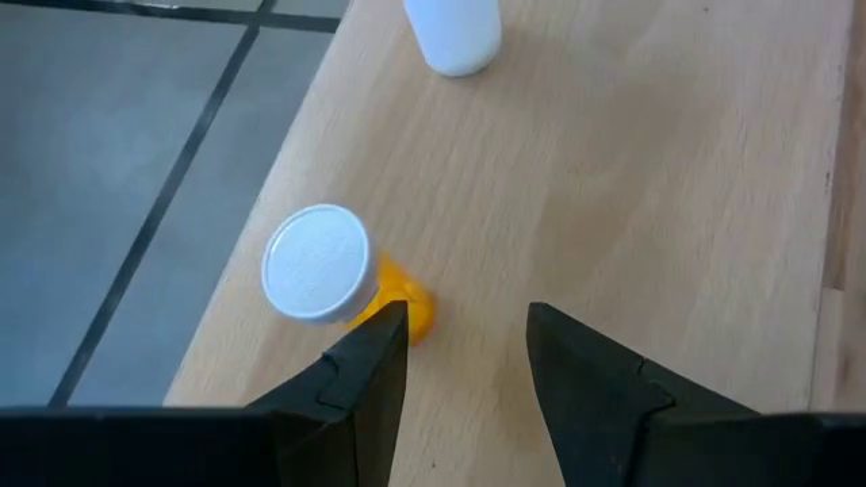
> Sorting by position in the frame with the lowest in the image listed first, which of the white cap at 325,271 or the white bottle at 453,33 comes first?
the white cap
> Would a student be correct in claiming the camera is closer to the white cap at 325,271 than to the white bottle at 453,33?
yes
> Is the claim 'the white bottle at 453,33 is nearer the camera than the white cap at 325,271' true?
no
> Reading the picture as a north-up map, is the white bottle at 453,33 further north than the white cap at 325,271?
yes
